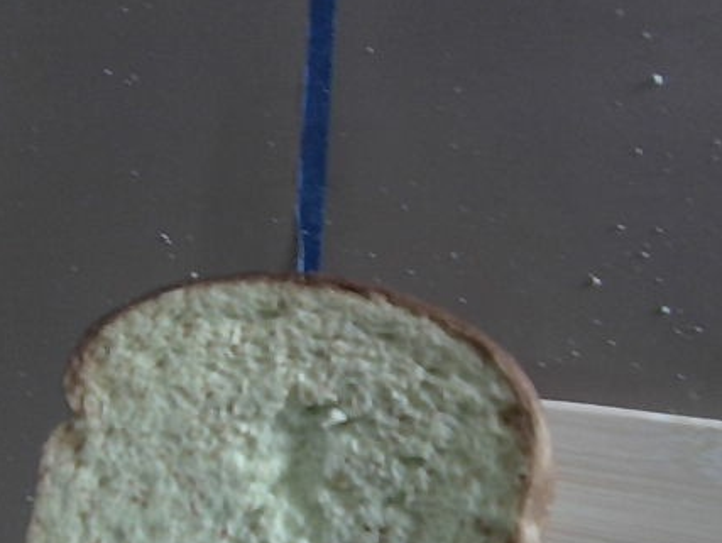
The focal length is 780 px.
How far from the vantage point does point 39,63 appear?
1.014 feet

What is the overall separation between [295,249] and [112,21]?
116 mm

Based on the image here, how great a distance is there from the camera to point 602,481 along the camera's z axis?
0.213 metres

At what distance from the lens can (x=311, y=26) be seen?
0.277m

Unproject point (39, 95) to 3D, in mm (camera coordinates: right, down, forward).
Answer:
(-126, -69, 308)

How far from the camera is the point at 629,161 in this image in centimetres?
24.3

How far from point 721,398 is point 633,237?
0.176 feet

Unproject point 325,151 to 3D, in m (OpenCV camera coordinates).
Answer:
(-0.012, -0.041, 0.271)

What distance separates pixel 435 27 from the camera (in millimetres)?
264

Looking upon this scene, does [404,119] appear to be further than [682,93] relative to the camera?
Yes

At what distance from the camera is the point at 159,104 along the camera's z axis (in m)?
0.292

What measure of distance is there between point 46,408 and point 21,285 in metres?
0.049

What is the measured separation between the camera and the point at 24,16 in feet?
1.027

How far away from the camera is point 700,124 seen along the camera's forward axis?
0.781 ft

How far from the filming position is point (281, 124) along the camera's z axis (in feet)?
0.909

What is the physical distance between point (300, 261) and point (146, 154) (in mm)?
74

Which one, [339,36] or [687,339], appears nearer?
[687,339]

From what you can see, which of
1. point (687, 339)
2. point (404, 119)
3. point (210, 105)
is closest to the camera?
point (687, 339)

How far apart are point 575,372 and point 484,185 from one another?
66 millimetres

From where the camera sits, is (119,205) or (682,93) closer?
(682,93)

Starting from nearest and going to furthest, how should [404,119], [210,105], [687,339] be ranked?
[687,339] < [404,119] < [210,105]

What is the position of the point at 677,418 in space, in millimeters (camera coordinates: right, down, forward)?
(86, 40, 212)
